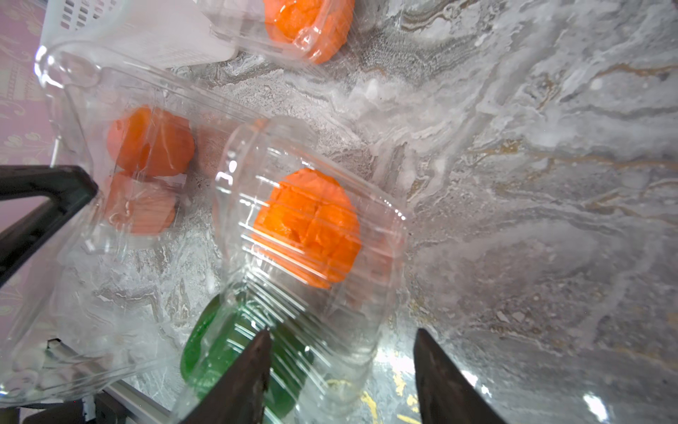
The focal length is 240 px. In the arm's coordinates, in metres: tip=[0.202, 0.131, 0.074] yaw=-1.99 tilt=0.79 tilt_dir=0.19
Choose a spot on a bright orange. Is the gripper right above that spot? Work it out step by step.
Bright orange: pixel (290, 15)
Going straight down, the gripper lands at: (394, 307)
Offset right in the image ≈ -0.049 m
Offset up in the image ≈ 0.178 m
Image right, in the arm's axes = (cos(yaw), sin(yaw)) = (cos(-1.99), sin(-1.99)) = (-0.407, -0.913)
Image up, in the arm's axes = (-sin(yaw), cos(yaw)) = (0.913, -0.407)
Move = offset right × image right + offset up × image up = -0.049 × (-0.407, -0.913) + 0.178 × (0.913, -0.407) = (0.182, -0.028) m
Target = tip + move = (0.202, 0.131) + (0.182, -0.028) = (0.384, 0.103) m
Length of the move = √(0.182² + (-0.028)²) = 0.184 m
Lined up (within 0.02 m)? 0.184 ≥ 0.02, so no
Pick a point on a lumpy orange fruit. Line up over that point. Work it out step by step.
Lumpy orange fruit: pixel (149, 143)
Going straight down, the gripper lands at: (394, 307)
Offset right in the image ≈ -0.234 m
Offset up in the image ≈ 0.131 m
Image right, in the arm's axes = (cos(yaw), sin(yaw)) = (cos(-1.99), sin(-1.99)) = (-0.407, -0.913)
Image up, in the arm's axes = (-sin(yaw), cos(yaw)) = (0.913, -0.407)
Move = offset right × image right + offset up × image up = -0.234 × (-0.407, -0.913) + 0.131 × (0.913, -0.407) = (0.215, 0.160) m
Target = tip + move = (0.202, 0.131) + (0.215, 0.160) = (0.417, 0.291) m
Length of the move = √(0.215² + 0.160²) = 0.268 m
Lined up to begin with (within 0.02 m)? 0.268 ≥ 0.02, so no
